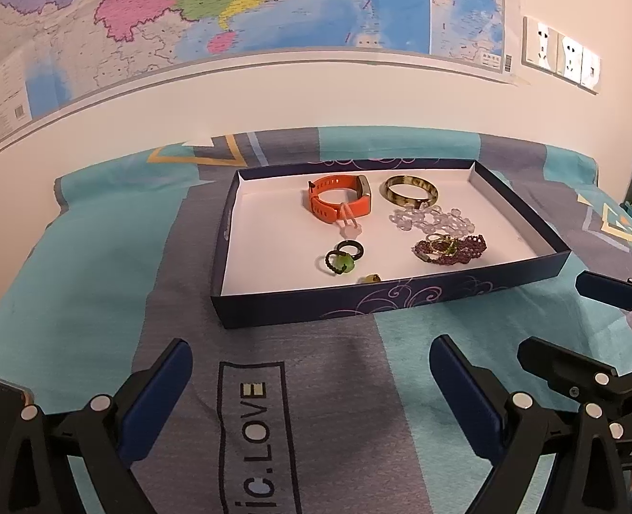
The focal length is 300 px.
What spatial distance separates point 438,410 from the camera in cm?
14.0

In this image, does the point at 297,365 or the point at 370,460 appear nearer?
the point at 370,460

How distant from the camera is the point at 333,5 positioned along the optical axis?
0.268 meters

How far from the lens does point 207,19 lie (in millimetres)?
261

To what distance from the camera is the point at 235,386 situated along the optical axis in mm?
155

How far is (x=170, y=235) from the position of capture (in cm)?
26.6

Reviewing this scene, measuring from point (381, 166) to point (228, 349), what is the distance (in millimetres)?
254

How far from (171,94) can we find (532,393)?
1.594 feet

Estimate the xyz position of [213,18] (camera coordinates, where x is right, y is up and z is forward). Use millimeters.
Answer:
(-125, 296, 261)

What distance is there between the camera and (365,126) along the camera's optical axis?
1.237 feet

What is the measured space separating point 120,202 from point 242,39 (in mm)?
270

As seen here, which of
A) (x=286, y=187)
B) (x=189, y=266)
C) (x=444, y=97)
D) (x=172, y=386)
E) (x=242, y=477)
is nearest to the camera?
(x=172, y=386)

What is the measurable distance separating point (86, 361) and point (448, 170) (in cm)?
41.7

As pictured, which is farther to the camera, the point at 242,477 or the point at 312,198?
the point at 312,198

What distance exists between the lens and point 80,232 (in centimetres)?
28.3

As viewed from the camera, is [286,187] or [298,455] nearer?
[298,455]

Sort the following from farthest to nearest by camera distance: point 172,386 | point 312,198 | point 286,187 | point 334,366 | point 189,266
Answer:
1. point 286,187
2. point 312,198
3. point 189,266
4. point 334,366
5. point 172,386

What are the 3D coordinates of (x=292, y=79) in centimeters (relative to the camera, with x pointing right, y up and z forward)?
(-3.0, 22.8, 33.0)

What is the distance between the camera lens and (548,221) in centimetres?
27.6

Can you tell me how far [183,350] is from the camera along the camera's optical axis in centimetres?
9.9

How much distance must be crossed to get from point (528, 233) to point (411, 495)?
0.265m

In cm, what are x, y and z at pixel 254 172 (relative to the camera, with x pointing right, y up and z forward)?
(-6.6, 9.2, 30.8)

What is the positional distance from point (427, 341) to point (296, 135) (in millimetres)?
301
